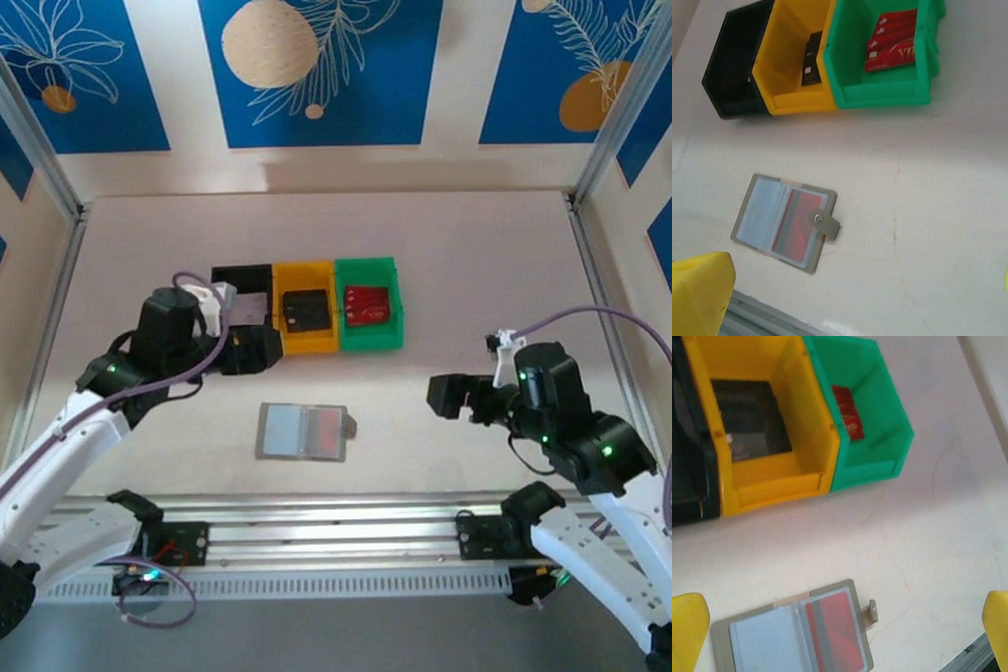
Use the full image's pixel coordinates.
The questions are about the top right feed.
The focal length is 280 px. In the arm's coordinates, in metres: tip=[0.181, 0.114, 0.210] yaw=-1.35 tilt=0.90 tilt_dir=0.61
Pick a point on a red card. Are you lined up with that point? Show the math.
Red card: at (801, 220)
Spot straight below the gripper: (958, 267)
Gap right in the picture ≈ -0.190 m
Gap up in the picture ≈ 0.055 m
Picture right, in the arm's axes = (cos(yaw), sin(yaw)) = (cos(-1.35), sin(-1.35)) = (0.219, -0.976)
Picture up, in the arm's axes = (-sin(yaw), cos(yaw)) = (0.976, 0.219)
Move = gap right × picture right + gap up × picture up = -0.190 × (0.219, -0.976) + 0.055 × (0.976, 0.219) = (0.012, 0.197) m
Goal = tip + move = (0.181, 0.114) + (0.012, 0.197) = (0.193, 0.311) m
Distance to move = √(0.012² + 0.197²) = 0.197 m
Lined up (within 0.02 m)? 0.197 ≥ 0.02, so no
